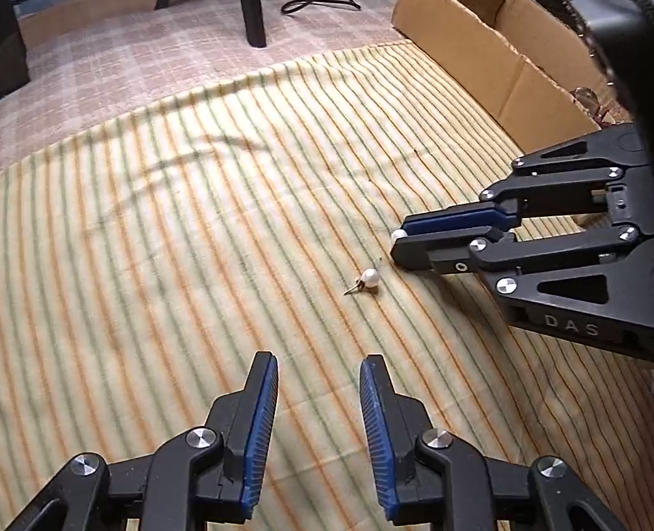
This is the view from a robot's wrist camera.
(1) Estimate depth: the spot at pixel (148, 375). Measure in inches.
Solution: The depth is 5.4 inches.
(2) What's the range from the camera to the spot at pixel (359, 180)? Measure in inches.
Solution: Approximately 8.1 inches.
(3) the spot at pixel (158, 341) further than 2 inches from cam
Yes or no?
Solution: Yes.
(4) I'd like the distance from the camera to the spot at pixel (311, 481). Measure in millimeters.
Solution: The camera is 130 millimeters from the spot at pixel (311, 481).
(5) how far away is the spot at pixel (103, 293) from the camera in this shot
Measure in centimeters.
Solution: Looks like 14.8 centimeters.
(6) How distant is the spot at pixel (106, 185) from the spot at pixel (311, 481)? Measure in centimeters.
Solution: That's roughly 17.0 centimeters.
